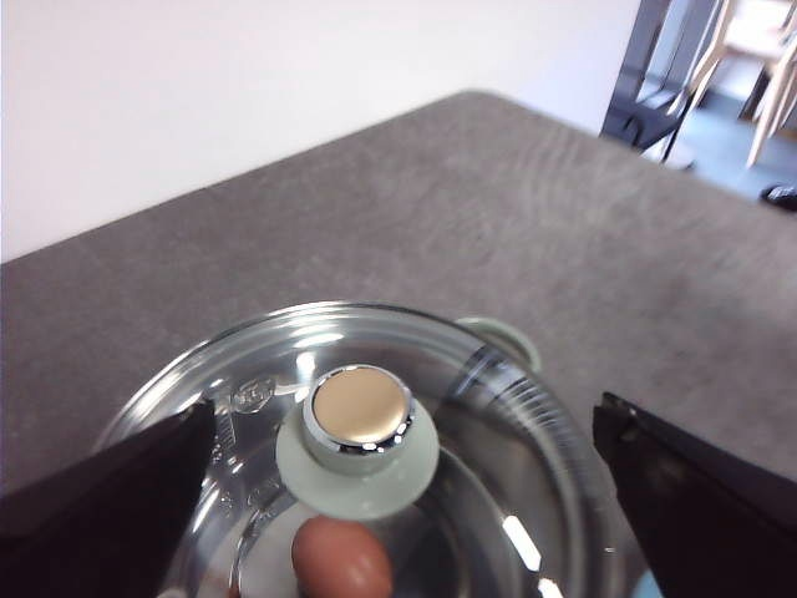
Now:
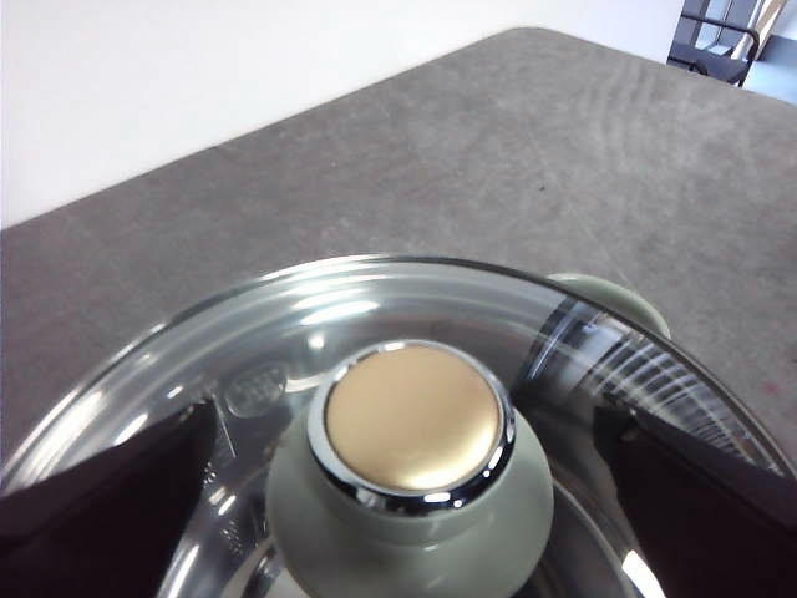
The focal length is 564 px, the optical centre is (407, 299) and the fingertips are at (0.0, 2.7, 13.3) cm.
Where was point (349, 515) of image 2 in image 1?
[322, 457]
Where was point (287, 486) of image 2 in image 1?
[288, 444]
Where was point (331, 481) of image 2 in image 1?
[315, 438]
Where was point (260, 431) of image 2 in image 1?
[256, 422]
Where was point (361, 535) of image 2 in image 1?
[328, 470]
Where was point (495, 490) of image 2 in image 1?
[400, 446]
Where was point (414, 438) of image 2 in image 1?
[359, 418]
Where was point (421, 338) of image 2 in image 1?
[367, 363]
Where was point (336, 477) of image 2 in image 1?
[317, 436]
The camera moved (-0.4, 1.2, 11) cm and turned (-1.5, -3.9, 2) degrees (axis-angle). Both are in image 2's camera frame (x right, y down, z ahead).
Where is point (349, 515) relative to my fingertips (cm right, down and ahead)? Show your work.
Same point in image 1: (322, 457)
Lens distortion: small
With the camera's turn undone = (322, 457) rotated by (1.5, 3.9, -2) degrees = (367, 442)
Disparity in y = 442 − 515 = -73 px
Pixels from centre = 442 − 299 = 143 px
Depth = (focal length × move down − pixels from centre × move ahead) / disparity = (564 × 1.2 − 143 × 11) / (-73) = (676.8 − 1573) / (-73) = -896.2 / (-73) = 12.3 cm
Right of the camera = (x − centre x) × depth / focal length = (349 − 407) × 12.3 / 564 = -1.3 cm
Down from the camera = (y − centre y) × depth / focal length = (515 − 299) × 12.3 / 564 = 4.7 cm
Offset = (right, down, depth) − fingertips = (-1.3, 4.7, 12.3) − (0.0, 2.7, 13.3) = (-1.3, 2.0, -1.0) cm
Would closing now pinch that exact spot? maybe
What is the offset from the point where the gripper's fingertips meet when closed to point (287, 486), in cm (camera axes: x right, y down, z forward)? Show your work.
Same point in image 1: (288, 444)
Lens distortion: small
With the camera's turn undone = (288, 444) rotated by (1.5, 3.9, -2) degrees = (333, 430)
Disparity in y = 430 − 486 = -56 px
Pixels from centre = 430 − 299 = 131 px
Depth = (focal length × move down − pixels from centre × move ahead) / disparity = (564 × 1.2 − 131 × 11) / (-56) = (676.8 − 1441) / (-56) = -764.2 / (-56) = 13.6 cm
Right of the camera = (x − centre x) × depth / focal length = (287 − 407) × 13.6 / 564 = -2.9 cm
Down from the camera = (y − centre y) × depth / focal length = (486 − 299) × 13.6 / 564 = 4.5 cm
Offset = (right, down, depth) − fingertips = (-2.9, 4.5, 13.6) − (0.0, 2.7, 13.3) = (-2.9, 1.8, 0.3) cm
Would closing now pinch that exact spot? maybe
